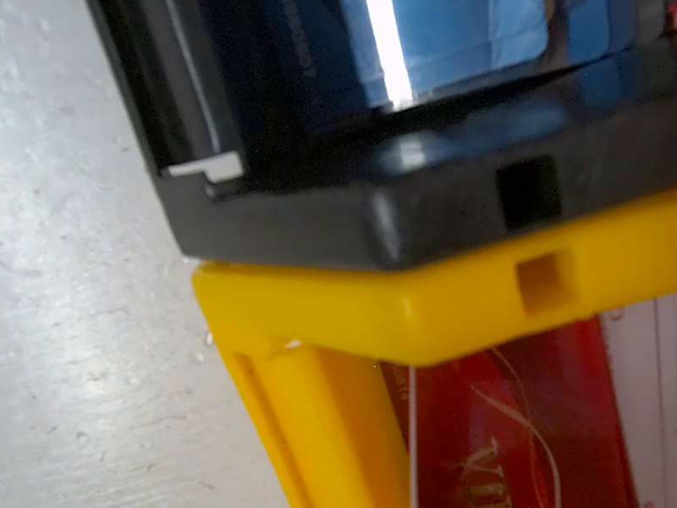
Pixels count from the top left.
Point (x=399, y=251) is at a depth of 6 centimetres.
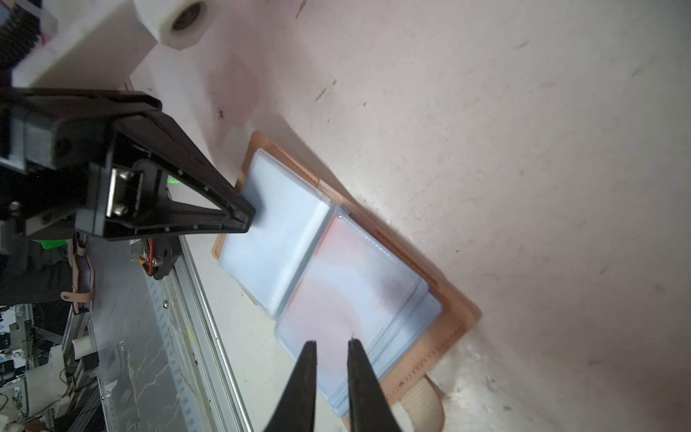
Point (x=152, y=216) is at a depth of 15 centimetres.
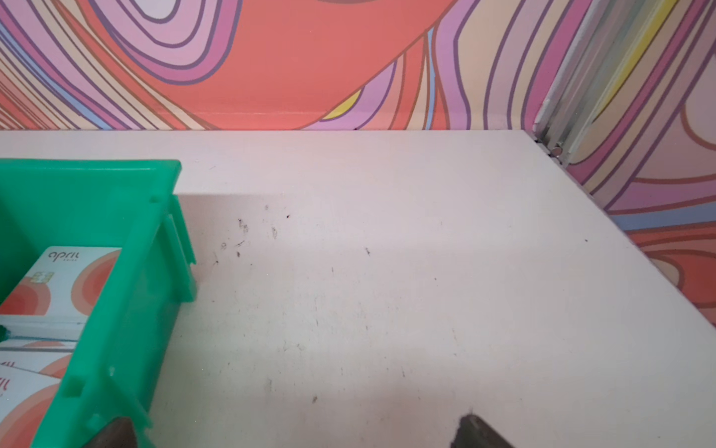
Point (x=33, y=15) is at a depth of 30 centimetres.
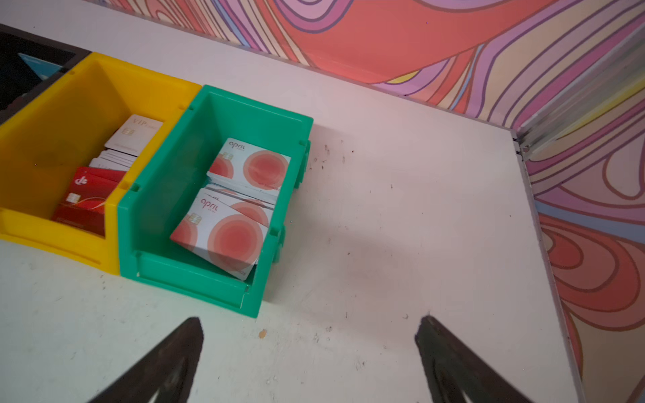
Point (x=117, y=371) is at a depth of 19 centimetres.
